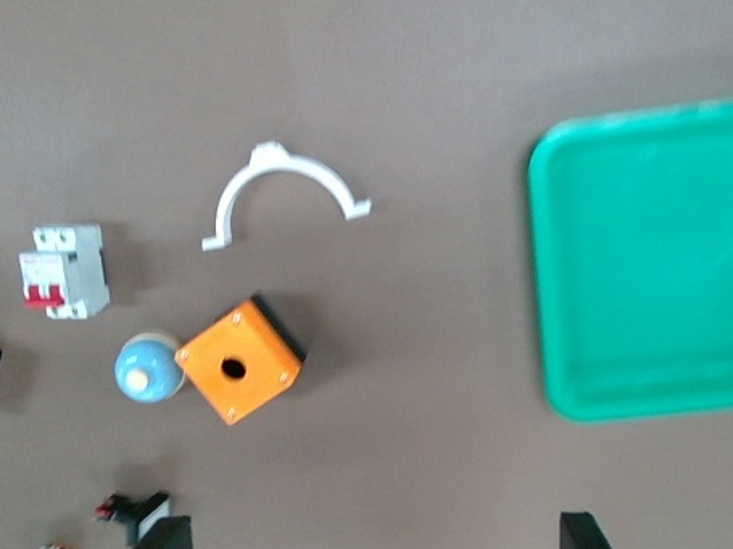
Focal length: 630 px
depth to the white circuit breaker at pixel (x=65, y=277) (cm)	51
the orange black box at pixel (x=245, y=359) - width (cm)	9
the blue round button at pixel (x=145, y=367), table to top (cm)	5
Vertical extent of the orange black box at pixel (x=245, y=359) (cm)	7
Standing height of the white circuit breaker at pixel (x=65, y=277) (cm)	7
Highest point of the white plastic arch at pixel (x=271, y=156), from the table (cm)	2
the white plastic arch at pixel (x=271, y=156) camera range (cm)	53
